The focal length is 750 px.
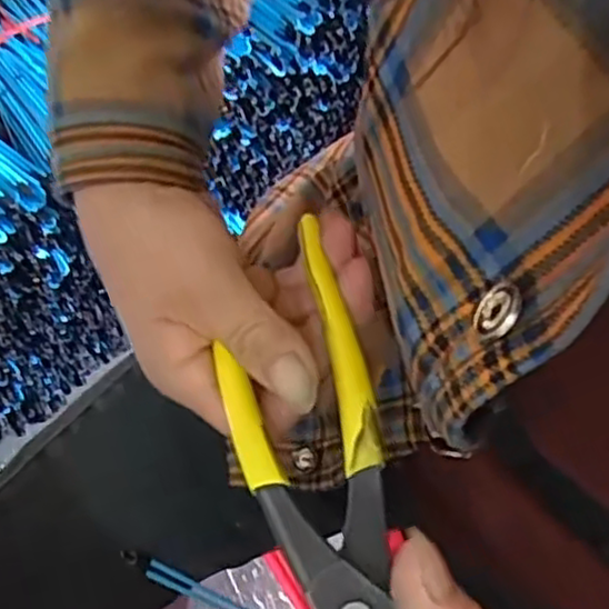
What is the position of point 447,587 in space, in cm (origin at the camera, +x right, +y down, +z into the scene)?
(3.6, 7.2, 19.0)

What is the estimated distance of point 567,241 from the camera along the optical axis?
7.17 inches

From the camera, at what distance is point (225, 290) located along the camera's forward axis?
0.815 feet

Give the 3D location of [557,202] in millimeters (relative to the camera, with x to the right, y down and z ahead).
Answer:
(58, -23, 183)

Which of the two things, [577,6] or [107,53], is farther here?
[107,53]

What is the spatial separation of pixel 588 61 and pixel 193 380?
15.3 cm

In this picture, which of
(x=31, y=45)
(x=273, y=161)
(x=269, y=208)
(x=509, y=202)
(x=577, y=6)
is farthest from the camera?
(x=273, y=161)

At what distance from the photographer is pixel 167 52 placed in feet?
0.915

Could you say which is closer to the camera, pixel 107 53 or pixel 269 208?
pixel 107 53

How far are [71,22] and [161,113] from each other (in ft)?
0.151

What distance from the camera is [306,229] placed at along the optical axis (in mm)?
288

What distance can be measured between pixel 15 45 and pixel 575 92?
2.225ft

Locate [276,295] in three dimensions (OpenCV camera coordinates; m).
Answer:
(-0.012, -0.003, 0.296)

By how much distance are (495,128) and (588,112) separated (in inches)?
0.76

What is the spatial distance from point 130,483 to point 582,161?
0.285 meters

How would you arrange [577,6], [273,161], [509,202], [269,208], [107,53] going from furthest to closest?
[273,161] > [269,208] > [107,53] > [509,202] > [577,6]

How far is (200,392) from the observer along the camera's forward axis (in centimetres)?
25.8

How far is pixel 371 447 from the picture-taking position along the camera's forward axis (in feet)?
0.771

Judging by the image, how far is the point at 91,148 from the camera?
27.0 centimetres

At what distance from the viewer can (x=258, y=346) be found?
0.805 feet

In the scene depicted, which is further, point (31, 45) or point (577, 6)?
point (31, 45)

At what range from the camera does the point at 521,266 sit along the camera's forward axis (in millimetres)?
189
